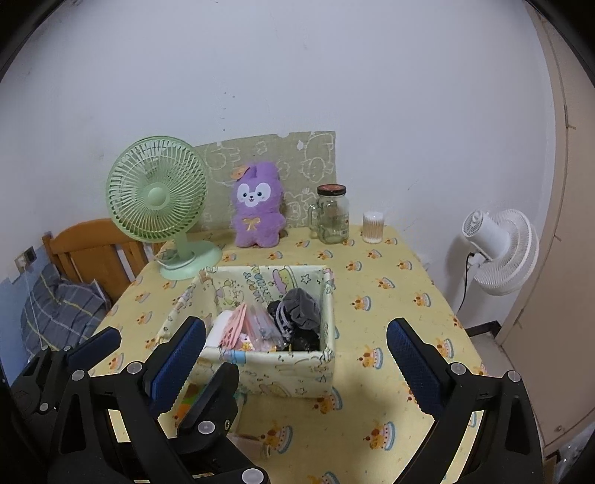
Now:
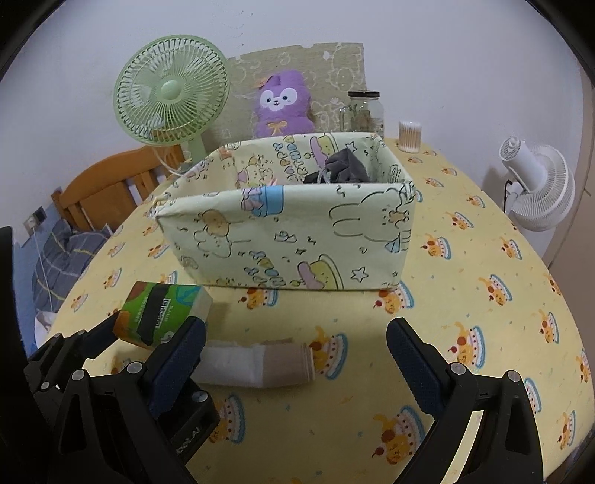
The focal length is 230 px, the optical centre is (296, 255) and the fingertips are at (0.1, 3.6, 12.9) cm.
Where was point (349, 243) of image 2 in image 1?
[291, 378]
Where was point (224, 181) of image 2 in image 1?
[205, 301]
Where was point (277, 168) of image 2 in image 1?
[247, 291]
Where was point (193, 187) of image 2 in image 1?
[182, 314]
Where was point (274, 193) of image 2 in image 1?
[239, 355]
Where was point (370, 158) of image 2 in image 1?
[321, 288]
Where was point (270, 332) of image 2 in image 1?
[241, 427]
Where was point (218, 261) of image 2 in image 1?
[205, 377]
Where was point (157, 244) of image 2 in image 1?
[152, 337]
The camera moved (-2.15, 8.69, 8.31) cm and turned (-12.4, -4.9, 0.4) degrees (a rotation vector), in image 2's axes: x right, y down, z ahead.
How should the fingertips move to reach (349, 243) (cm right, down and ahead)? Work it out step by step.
In image 1: (291, 378)
Lens distortion: too large to triangulate
Estimated depth ≈ 15.3 cm
Right of the camera = (x − centre x) × depth ÷ focal length = (349 − 296) × 15.3 ÷ 230 = 3.5 cm
Down from the camera = (y − centre y) × depth ÷ focal length = (243 − 255) × 15.3 ÷ 230 = -0.8 cm
From the fingertips = (right, down, depth) − fingertips = (3.5, -0.8, 15.3) − (0.1, 3.6, 12.9) = (3.4, -4.4, 2.4) cm
If I closed now, would that point be between the fingertips? no
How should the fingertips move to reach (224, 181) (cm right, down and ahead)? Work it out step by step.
In image 1: (205, 301)
Lens distortion: too large to triangulate
Estimated depth ≈ 25.8 cm
Right of the camera ≈ -8.7 cm
Down from the camera ≈ -8.9 cm
From the fingertips = (right, down, depth) − fingertips = (-8.7, -8.9, 25.8) − (0.1, 3.6, 12.9) = (-8.8, -12.5, 12.9) cm
If I closed now, would that point be between the fingertips? no
